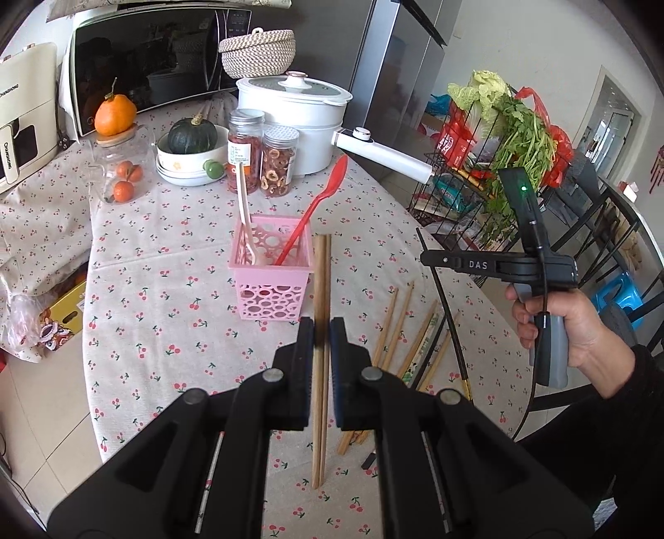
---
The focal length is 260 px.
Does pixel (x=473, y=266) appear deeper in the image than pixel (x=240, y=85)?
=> Nope
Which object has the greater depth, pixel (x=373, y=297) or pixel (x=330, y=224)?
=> pixel (x=330, y=224)
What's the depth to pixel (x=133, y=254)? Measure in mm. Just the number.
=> 300
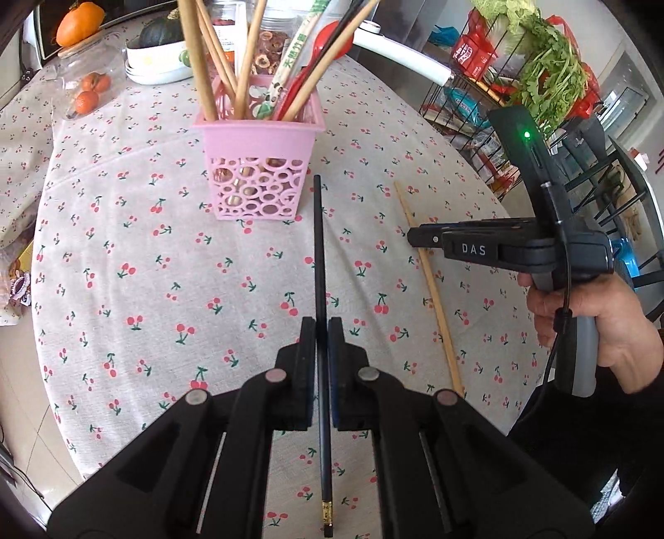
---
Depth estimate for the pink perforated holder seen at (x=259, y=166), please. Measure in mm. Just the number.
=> 158
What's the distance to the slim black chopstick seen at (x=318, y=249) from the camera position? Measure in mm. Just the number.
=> 143
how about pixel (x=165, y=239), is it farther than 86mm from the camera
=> Yep
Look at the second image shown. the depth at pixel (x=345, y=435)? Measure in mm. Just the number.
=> 150
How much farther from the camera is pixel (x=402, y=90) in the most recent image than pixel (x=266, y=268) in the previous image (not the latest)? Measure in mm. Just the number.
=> 836
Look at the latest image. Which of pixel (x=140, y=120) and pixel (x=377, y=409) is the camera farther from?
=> pixel (x=140, y=120)
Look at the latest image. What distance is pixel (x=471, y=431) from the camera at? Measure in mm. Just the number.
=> 46
